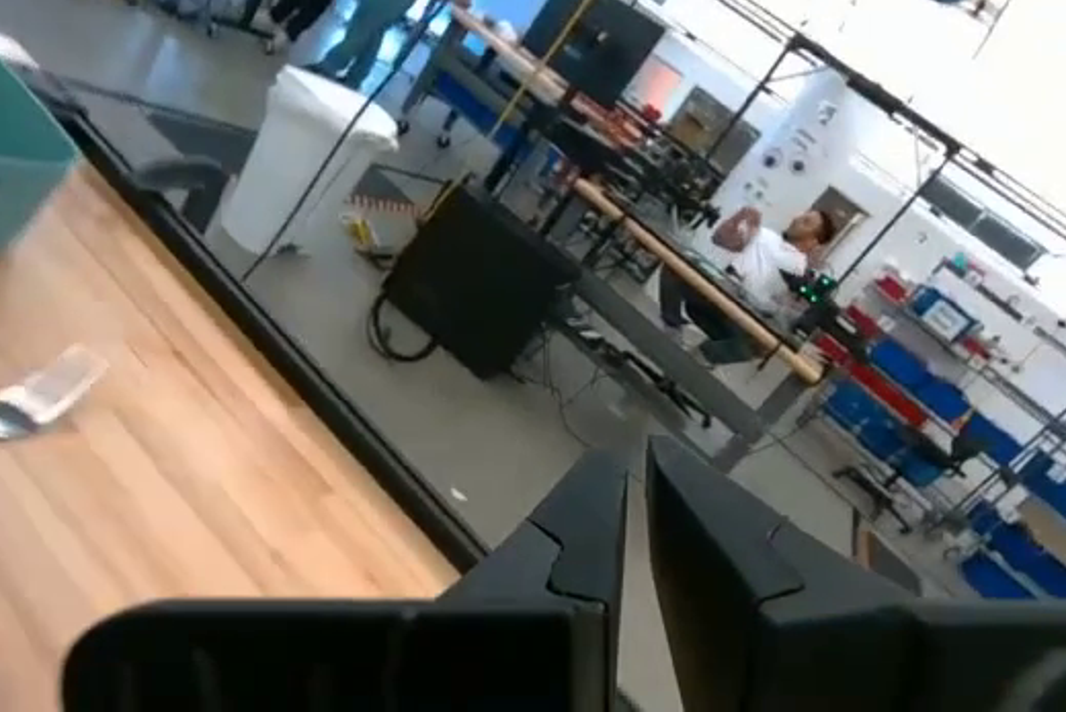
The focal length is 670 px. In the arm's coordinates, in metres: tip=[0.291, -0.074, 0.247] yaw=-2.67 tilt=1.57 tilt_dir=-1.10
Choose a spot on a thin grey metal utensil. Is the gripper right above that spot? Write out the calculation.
Thin grey metal utensil: pixel (33, 403)
Where the gripper would land: below the image
Offset right in the image ≈ -0.196 m
Offset up in the image ≈ 0.228 m
Image right, in the arm's axes = (cos(yaw), sin(yaw)) = (cos(-2.67), sin(-2.67)) = (-0.891, -0.454)
Image up, in the arm's axes = (-sin(yaw), cos(yaw)) = (0.454, -0.891)
Move = offset right · image right + offset up · image up = -0.196 · (-0.891, -0.454) + 0.228 · (0.454, -0.891) = (0.278, -0.114) m
Goal = tip + move = (0.291, -0.074) + (0.278, -0.114) = (0.569, -0.188) m
Length of the move = √(0.278² + (-0.114)²) = 0.300 m
Lined up (within 0.02 m)? 0.300 ≥ 0.02, so no
